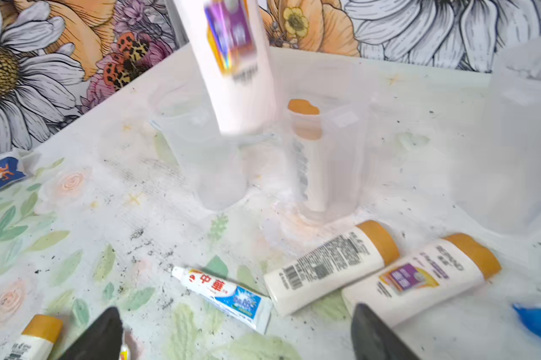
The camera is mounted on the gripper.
**Question:** How far to the left or right of where the gripper is pointing is the white bottle near (223, 34) in mm?
**Answer:** left: 7

**Question:** How far does the arm still need to advance before the fingertips are even with the white bottle near (223, 34) in mm? Digits only.
**Answer:** 78

**Question:** Which direction along the image's vertical axis must the gripper shift to point at the white bottle near (223, 34)?
**Answer:** up

